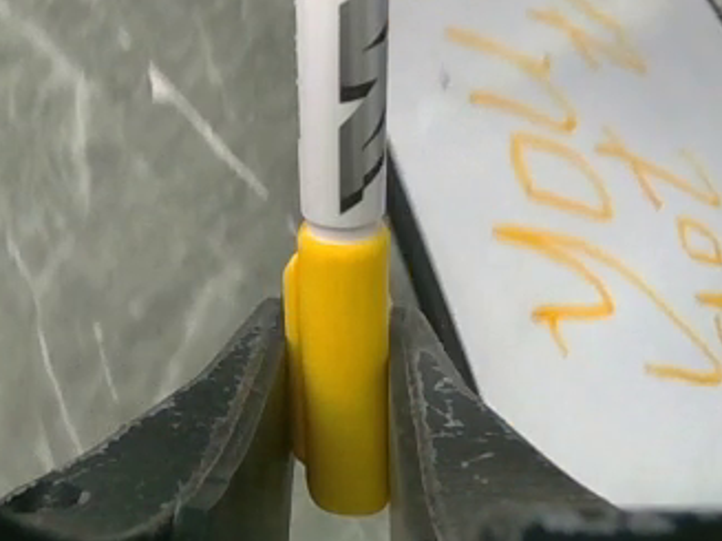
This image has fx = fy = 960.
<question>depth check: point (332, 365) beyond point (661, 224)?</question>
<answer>No</answer>
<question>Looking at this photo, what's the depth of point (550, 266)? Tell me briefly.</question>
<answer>The depth is 272 mm.</answer>
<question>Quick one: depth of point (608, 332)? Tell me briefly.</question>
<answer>That's 271 mm.</answer>
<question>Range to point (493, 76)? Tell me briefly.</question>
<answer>Roughly 314 mm.</answer>
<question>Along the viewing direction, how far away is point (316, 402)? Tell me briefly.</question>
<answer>Roughly 124 mm.</answer>
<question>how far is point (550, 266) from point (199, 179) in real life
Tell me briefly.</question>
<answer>Roughly 236 mm in a straight line.</answer>
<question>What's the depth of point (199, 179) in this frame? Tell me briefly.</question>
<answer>Point (199, 179) sits about 463 mm away.</answer>
